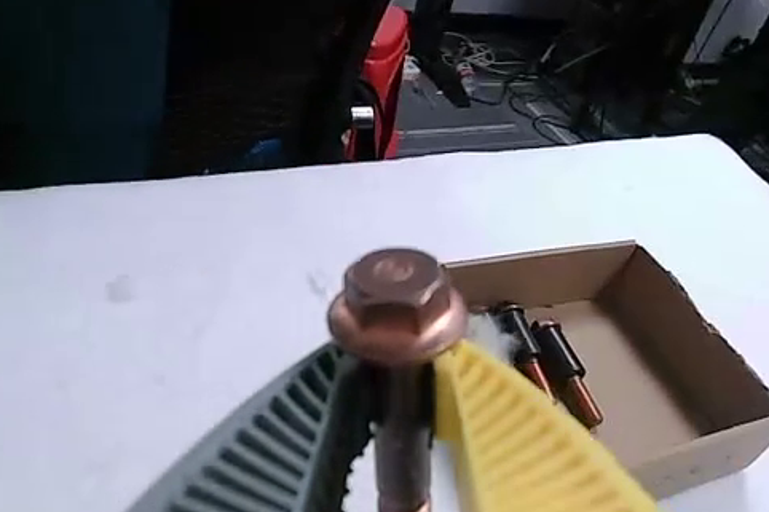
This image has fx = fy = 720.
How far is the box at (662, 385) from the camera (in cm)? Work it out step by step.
Actual size ≈ 16.3 cm
Edge pixels: (537, 254), (740, 468)
Size in the image = sqrt((740 - 537)^2 + (468 - 254)^2) = 295 px
Depth = focal length * actual size / size in the image = 720 * 16.3 / 295 = 39.8 cm
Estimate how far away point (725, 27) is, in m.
2.317
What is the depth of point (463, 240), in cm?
53.7
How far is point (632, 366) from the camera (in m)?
0.463
